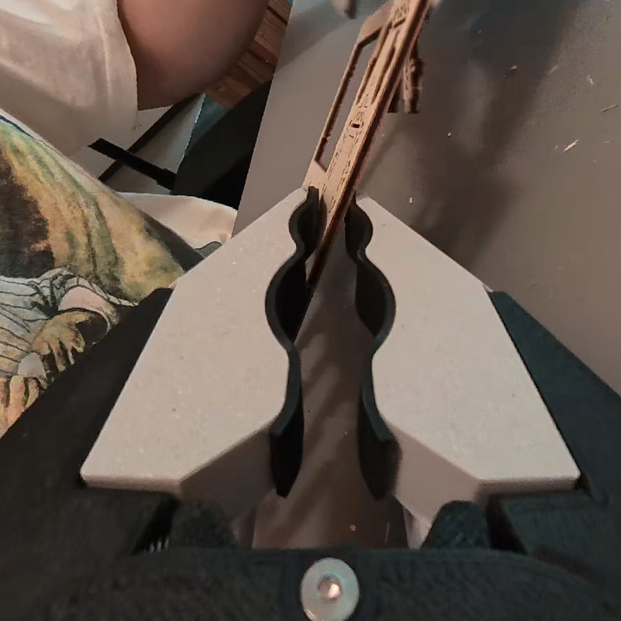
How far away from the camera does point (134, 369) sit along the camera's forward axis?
0.081 meters

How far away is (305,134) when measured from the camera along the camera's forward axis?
27.9cm

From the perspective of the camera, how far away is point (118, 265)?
1.061 ft

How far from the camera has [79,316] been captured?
1.006 feet

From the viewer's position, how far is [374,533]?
0.155 m

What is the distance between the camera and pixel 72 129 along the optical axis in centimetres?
37.7

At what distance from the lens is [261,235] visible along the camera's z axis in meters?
0.109

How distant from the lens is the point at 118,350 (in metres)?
0.084

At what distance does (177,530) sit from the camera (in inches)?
2.47
